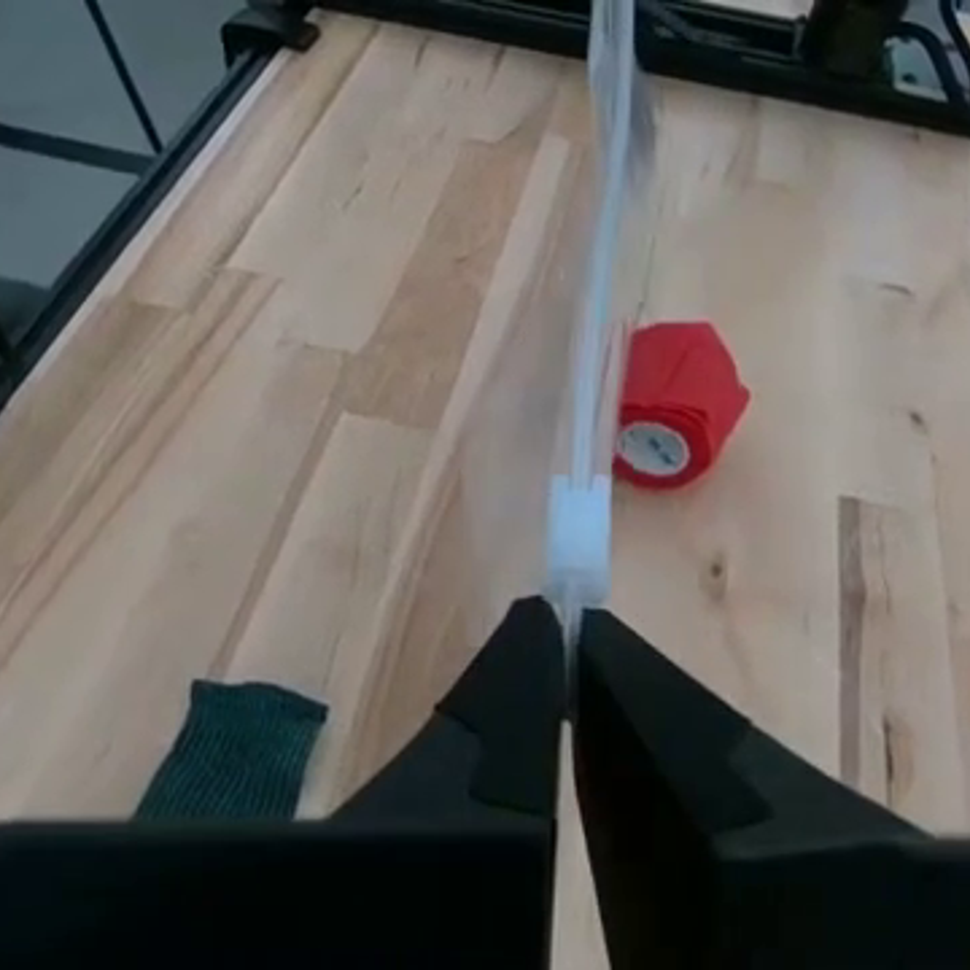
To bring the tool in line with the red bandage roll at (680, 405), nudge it right.
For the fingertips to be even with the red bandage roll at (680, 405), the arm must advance 23 centimeters.
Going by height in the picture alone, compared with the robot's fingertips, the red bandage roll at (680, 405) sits higher.
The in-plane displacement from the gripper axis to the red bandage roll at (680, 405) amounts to 6 centimeters right and 3 centimeters down.
